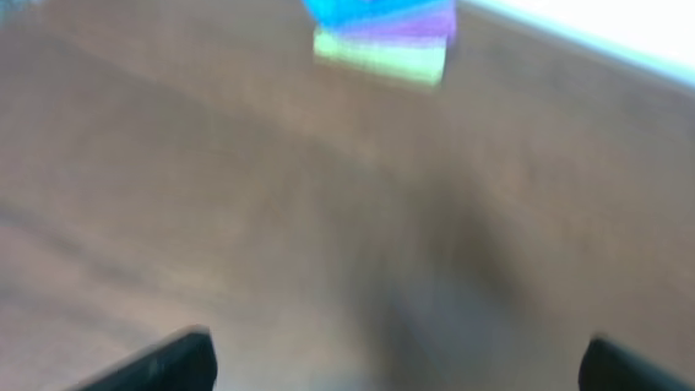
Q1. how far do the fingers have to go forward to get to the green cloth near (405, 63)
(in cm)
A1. Approx. 42.9 cm.

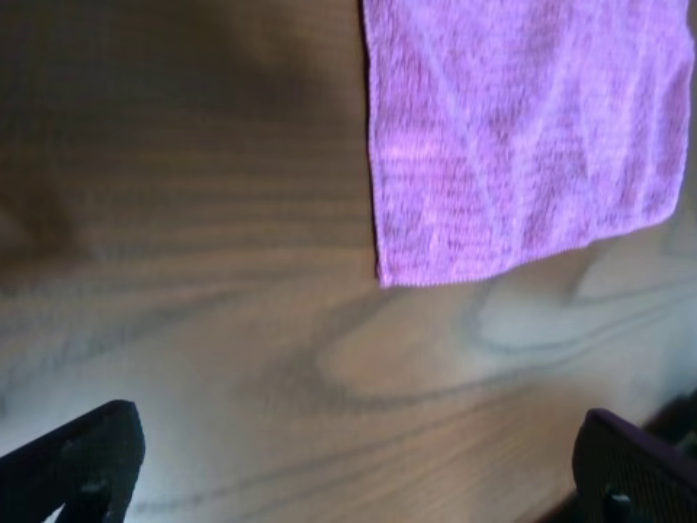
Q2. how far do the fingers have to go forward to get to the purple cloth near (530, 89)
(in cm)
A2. Approx. 16.8 cm.

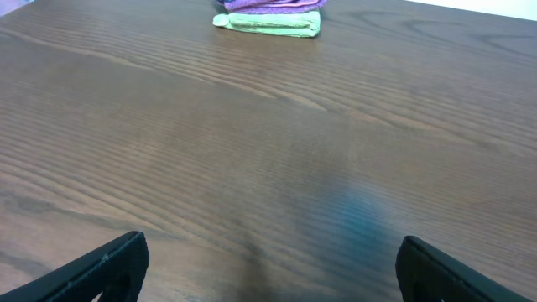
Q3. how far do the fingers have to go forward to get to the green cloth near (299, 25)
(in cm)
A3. Approx. 36.1 cm.

